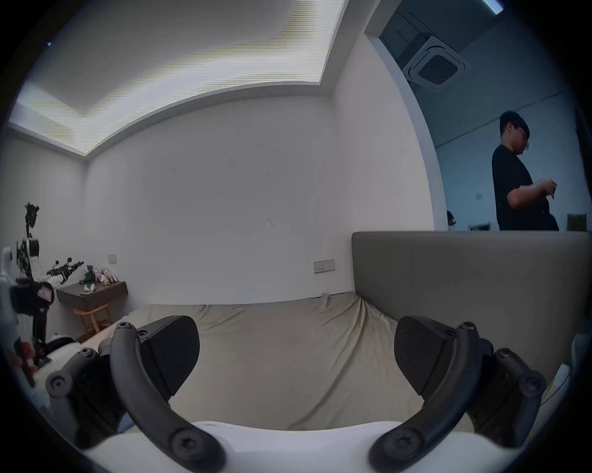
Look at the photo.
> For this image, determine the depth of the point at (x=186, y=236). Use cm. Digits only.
131
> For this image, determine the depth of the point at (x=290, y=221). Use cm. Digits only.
131
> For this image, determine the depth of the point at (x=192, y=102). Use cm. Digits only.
110
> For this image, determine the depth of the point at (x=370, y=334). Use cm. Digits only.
73
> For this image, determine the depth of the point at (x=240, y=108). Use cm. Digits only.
123
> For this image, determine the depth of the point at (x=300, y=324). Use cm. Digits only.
96
